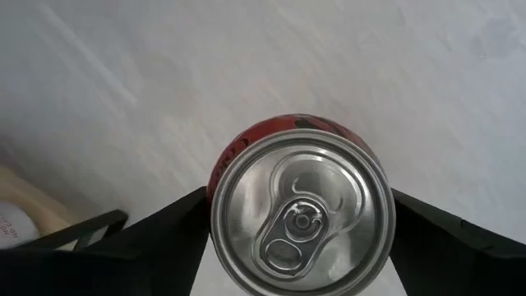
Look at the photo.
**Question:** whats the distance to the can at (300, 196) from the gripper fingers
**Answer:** That's about 0.031 m.

